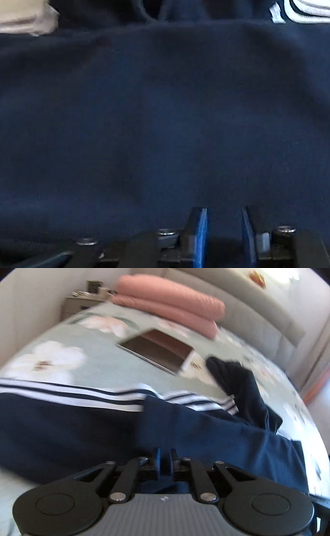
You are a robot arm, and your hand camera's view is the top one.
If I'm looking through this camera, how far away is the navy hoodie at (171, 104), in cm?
23.0 centimeters
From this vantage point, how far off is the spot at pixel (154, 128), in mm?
223 millimeters
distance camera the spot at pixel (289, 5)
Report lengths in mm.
301 millimeters
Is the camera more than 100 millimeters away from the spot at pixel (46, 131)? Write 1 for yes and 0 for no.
1
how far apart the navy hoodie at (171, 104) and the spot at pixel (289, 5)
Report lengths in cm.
16.2 centimeters
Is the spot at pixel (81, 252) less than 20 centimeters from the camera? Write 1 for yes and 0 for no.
1
